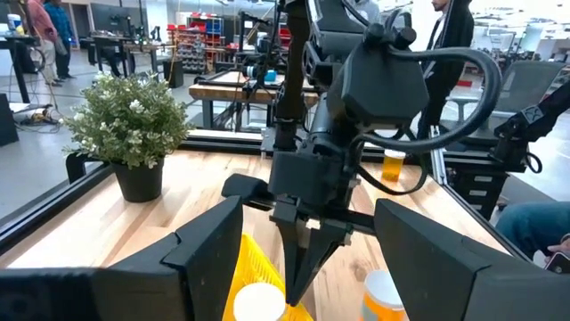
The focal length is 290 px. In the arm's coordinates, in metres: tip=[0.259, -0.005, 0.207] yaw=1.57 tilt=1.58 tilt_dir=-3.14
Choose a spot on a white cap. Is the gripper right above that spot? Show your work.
White cap: at (260, 306)
Going straight down, the gripper lands: below the picture
Offset right in the picture: about -0.025 m
Offset up in the picture: about 0.094 m
Picture right, in the arm's axes = (cos(yaw), sin(yaw)) = (cos(1.57), sin(1.57)) = (0.001, 1.000)
Picture up, in the arm's axes = (-sin(yaw), cos(yaw)) = (-1.000, 0.001)
Move = offset right * picture right + offset up * picture up = -0.025 * (0.001, 1.000) + 0.094 * (-1.000, 0.001) = (-0.094, -0.025) m
Goal = tip + move = (0.259, -0.005) + (-0.094, -0.025) = (0.165, -0.030) m
Distance to move = sqrt((-0.094)^2 + (-0.025)^2) = 0.097 m
Lined up (within 0.02 m)? 0.097 >= 0.02, so no
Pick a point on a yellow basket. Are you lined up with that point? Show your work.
Yellow basket: at (256, 270)
Going straight down, the gripper lands: below the picture
Offset right in the picture: about -0.037 m
Offset up in the picture: about 0.170 m
Picture right, in the arm's axes = (cos(yaw), sin(yaw)) = (cos(1.57), sin(1.57)) = (0.001, 1.000)
Picture up, in the arm's axes = (-sin(yaw), cos(yaw)) = (-1.000, 0.001)
Move = offset right * picture right + offset up * picture up = -0.037 * (0.001, 1.000) + 0.170 * (-1.000, 0.001) = (-0.170, -0.037) m
Goal = tip + move = (0.259, -0.005) + (-0.170, -0.037) = (0.089, -0.042) m
Distance to move = sqrt((-0.170)^2 + (-0.037)^2) = 0.174 m
Lined up (within 0.02 m)? 0.174 >= 0.02, so no
